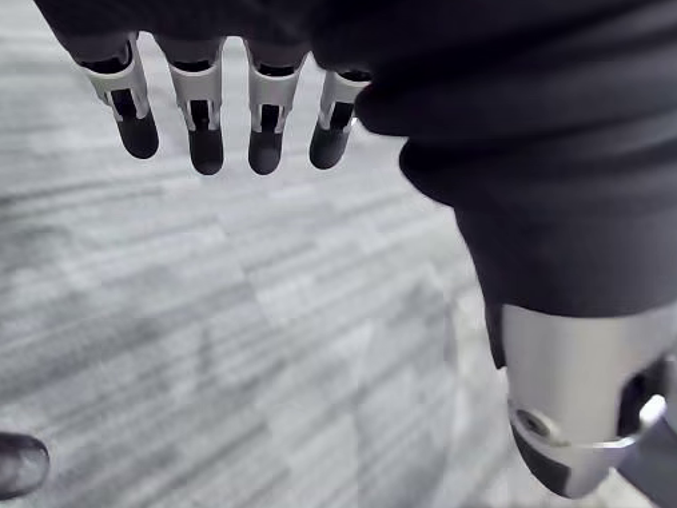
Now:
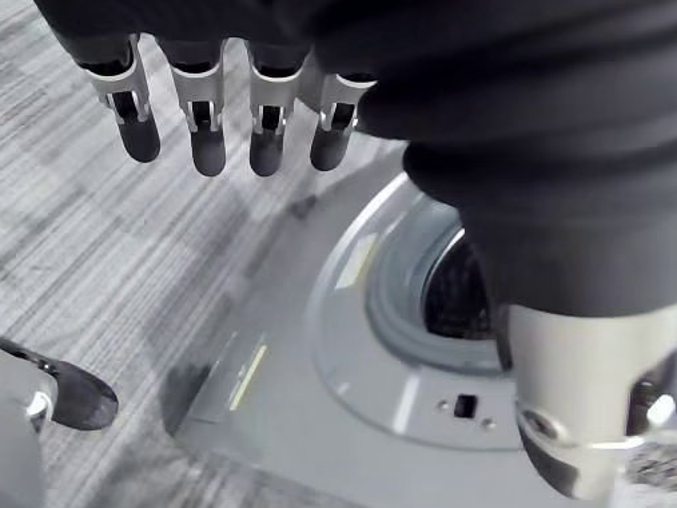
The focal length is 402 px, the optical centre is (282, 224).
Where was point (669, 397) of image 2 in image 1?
on the gripper
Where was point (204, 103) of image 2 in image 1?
on the gripper
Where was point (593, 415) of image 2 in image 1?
on the gripper
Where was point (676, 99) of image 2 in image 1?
on the gripper
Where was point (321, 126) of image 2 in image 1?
on the gripper
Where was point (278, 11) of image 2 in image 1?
on the gripper
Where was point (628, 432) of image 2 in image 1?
on the gripper
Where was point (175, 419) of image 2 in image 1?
out of view
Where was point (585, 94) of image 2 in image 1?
on the gripper
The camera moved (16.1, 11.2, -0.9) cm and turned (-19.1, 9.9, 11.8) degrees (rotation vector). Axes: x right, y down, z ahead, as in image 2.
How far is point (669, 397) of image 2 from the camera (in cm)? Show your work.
Match in image 1: it moves with the camera, so can't triangulate
Depth by eye ≈ 8.5 cm
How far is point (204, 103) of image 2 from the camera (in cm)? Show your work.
Match in image 1: it moves with the camera, so can't triangulate
Depth by eye ≈ 15.7 cm
